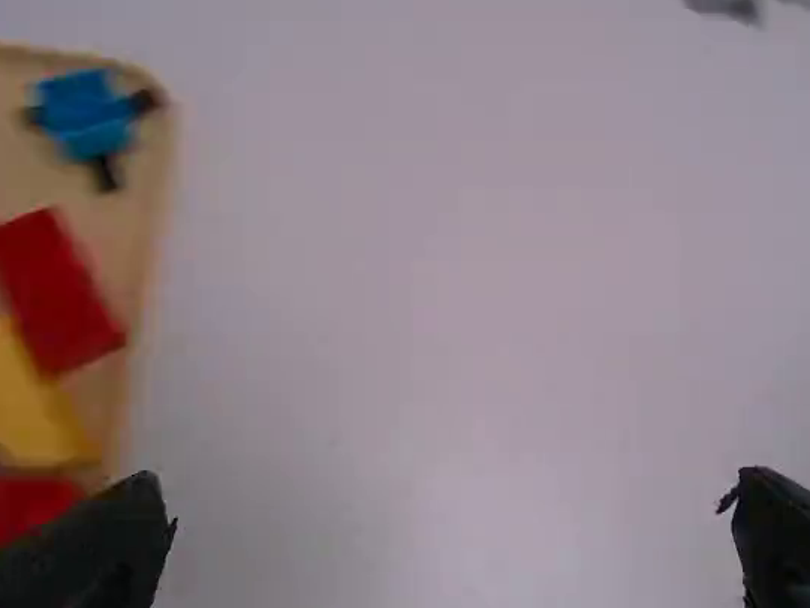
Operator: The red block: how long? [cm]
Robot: 6.7
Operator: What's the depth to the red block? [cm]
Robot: 24.0
